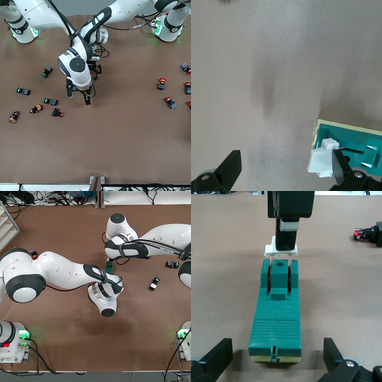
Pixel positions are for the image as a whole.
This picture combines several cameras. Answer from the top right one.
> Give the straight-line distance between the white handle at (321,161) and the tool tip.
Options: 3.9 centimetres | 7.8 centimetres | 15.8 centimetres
3.9 centimetres
